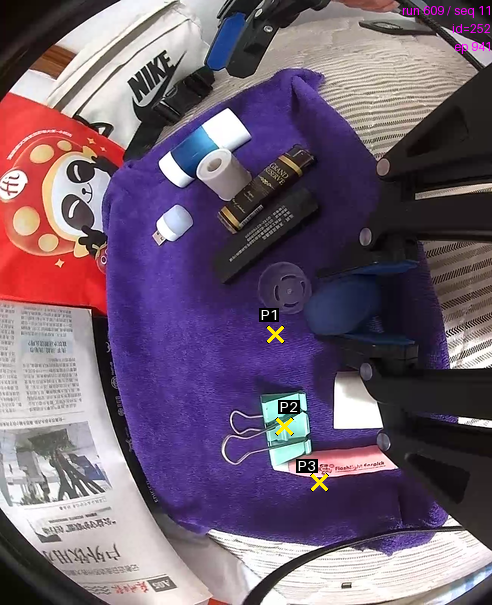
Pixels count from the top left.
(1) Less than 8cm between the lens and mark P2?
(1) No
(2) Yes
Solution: 1
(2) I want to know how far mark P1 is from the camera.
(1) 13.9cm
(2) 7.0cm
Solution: 1
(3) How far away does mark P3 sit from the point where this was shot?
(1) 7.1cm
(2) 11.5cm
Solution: 2
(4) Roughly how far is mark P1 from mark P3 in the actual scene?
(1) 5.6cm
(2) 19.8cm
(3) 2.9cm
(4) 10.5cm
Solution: 4
